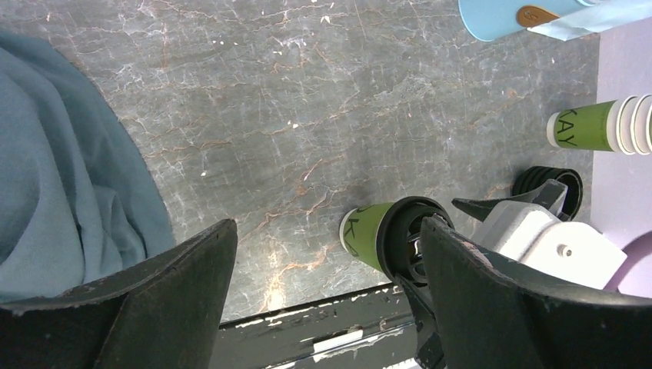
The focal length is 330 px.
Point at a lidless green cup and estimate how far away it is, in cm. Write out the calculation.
Position in the image: (379, 227)
Edges: (373, 268), (411, 197)
Size in the image = sqrt((411 - 373)**2 + (268 - 197)**2) = 81 px
Real size ~ 7.7 cm
Distance = focal length * real size / size in the image = 330 * 7.7 / 81 = 31.4 cm
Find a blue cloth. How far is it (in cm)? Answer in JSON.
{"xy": [84, 222], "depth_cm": 22.1}
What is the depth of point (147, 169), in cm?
30.7
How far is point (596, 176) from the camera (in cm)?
67.0
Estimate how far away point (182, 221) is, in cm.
32.9
